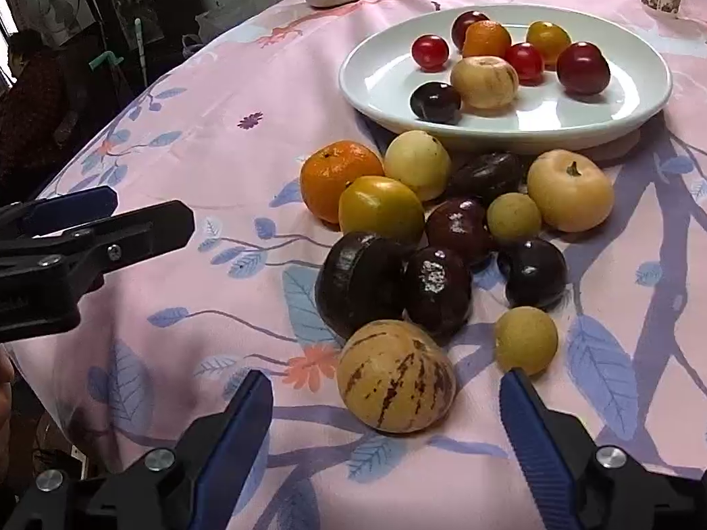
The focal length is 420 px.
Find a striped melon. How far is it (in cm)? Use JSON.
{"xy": [398, 381], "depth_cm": 12.6}
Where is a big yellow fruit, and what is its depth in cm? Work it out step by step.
Position in the image: (379, 204)
Edge pixels: (339, 200), (424, 215)
Size in pixels = sqrt((424 - 339)^2 + (215 - 200)^2) = 86 px
True size: about 4.0 cm
Distance = focal length * true size / size in pixels = 420 * 4.0 / 86 = 19.5 cm
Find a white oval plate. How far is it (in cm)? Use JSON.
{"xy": [379, 73], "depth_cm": 32.5}
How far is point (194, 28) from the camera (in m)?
1.438
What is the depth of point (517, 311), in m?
0.152
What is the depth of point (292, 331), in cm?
18.8
